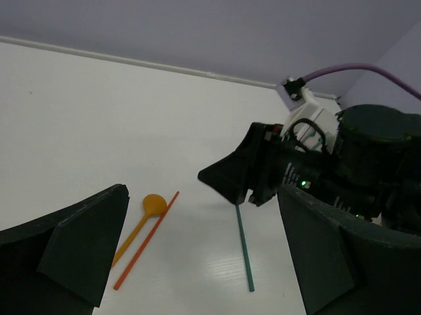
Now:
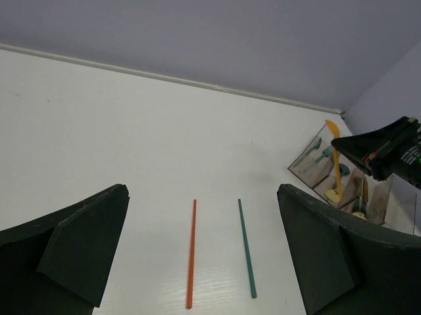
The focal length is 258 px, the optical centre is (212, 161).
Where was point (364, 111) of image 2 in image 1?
[361, 97]
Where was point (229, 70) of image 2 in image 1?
[223, 57]
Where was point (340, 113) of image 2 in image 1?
[336, 99]
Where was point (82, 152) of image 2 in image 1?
[71, 148]
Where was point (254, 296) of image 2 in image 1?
[251, 289]
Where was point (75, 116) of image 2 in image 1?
[62, 109]
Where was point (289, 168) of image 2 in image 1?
hidden
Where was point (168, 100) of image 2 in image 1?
[160, 89]
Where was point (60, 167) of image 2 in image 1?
[48, 164]
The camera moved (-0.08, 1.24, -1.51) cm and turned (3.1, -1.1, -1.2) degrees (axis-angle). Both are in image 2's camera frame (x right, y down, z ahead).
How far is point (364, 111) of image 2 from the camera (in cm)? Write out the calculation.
Match in image 1: (361, 97)
Lens distortion: small
Corrected for the turn = (361, 97) rotated by (-3.1, 1.1, 1.2) degrees = (367, 114)
Shift in x = 367 - 364 = 3 px, too small to triangulate
Estimated depth ~ 93.2 cm
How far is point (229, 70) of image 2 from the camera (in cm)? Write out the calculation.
Match in image 1: (223, 57)
Lens distortion: small
Corrected for the turn = (223, 57) rotated by (-3.1, 1.1, 1.2) degrees = (230, 73)
Shift in y = 73 - 70 = 3 px, too small to triangulate
Estimated depth ~ 75.2 cm
